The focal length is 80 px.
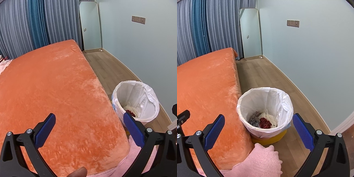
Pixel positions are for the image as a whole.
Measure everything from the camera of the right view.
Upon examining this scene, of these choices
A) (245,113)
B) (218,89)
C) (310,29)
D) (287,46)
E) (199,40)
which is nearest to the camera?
(245,113)

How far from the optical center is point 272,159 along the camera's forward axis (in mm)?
204

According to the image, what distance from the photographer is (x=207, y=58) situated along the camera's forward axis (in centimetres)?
99.4

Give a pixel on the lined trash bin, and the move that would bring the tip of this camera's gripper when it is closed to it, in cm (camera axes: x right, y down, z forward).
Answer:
[265,95], offset (0.9, -0.2, 35.1)

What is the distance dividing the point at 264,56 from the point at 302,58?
131.1 centimetres

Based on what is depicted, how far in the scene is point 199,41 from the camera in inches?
51.70

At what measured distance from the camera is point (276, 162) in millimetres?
198

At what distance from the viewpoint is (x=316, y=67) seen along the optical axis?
0.764 metres

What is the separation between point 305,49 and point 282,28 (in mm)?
567

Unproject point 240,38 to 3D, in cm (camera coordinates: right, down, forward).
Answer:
(-57.2, -123.9, 174.8)

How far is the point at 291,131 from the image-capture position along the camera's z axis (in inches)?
29.63

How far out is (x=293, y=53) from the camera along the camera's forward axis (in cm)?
104.2

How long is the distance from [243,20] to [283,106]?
6.998 ft

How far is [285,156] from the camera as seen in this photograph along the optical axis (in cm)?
55.6

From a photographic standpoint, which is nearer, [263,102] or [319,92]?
[263,102]

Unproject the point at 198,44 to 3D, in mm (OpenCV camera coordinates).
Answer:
(-1566, -1094, 1328)

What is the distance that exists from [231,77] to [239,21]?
70.06 inches

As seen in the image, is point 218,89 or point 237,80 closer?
point 218,89
